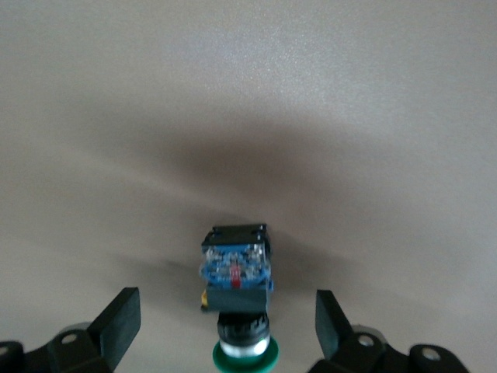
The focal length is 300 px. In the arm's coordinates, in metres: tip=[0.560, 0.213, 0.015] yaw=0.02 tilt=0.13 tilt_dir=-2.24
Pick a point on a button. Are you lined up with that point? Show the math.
Button: pixel (235, 273)
Spot straight below the gripper: (230, 297)
Gap right in the image ≈ 0.004 m
Gap up in the image ≈ 0.019 m
Image right, in the arm's axes = (cos(yaw), sin(yaw)) = (cos(0.02), sin(0.02)) = (1.000, 0.020)
Image up, in the arm's axes = (-sin(yaw), cos(yaw)) = (-0.020, 1.000)
Move = gap right * image right + gap up * image up = 0.004 * (1.000, 0.020) + 0.019 * (-0.020, 1.000) = (0.004, 0.019) m
Goal = tip + move = (0.560, 0.213) + (0.004, 0.019) = (0.564, 0.232) m
Length of the move = sqrt(0.004^2 + 0.019^2) = 0.019 m
Lined up (within 0.02 m)? 0.019 < 0.02, so yes
